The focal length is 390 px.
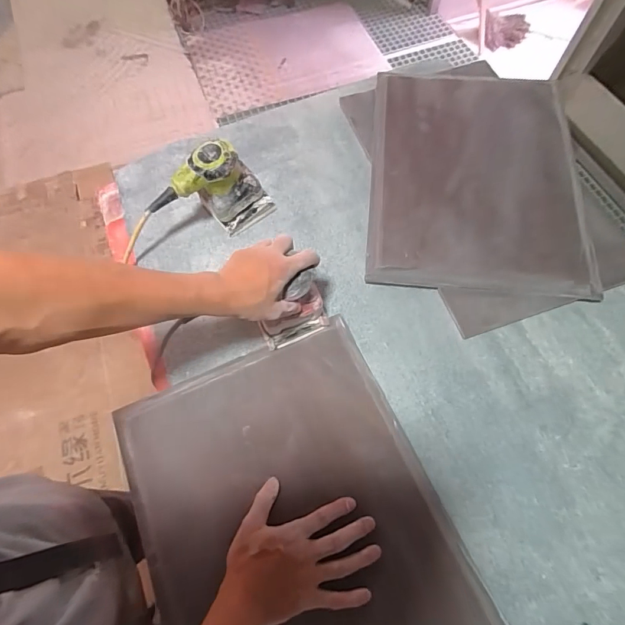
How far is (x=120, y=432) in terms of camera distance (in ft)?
1.818

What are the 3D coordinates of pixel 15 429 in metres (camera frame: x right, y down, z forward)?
(-0.986, 0.388, 1.286)

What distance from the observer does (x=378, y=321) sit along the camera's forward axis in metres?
0.629

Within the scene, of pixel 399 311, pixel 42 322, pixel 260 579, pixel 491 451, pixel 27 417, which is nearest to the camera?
pixel 42 322

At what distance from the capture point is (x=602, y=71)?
6.832 feet

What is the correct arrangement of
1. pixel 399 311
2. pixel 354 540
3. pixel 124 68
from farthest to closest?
pixel 124 68
pixel 399 311
pixel 354 540

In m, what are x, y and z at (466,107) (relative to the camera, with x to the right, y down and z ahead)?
(0.306, -0.406, 0.769)

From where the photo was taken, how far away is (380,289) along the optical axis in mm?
652

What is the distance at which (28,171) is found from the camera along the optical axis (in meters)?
1.774

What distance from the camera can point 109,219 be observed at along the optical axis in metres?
0.745

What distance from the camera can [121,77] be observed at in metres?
2.064

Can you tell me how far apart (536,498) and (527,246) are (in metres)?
0.387

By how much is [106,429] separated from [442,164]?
1.297 m

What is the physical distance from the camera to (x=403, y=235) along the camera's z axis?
66.5cm

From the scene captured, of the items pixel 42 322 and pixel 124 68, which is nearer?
pixel 42 322

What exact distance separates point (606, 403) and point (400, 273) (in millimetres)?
354

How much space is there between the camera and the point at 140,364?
1.456m

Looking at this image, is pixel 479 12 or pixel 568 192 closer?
pixel 568 192

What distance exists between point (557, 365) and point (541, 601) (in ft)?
1.026

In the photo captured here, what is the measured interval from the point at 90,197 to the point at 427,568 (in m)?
1.966

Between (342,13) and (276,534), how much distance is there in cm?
275.6

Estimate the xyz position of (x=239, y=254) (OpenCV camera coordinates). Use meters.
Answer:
(-0.096, -0.076, 0.509)

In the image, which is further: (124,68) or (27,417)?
(124,68)
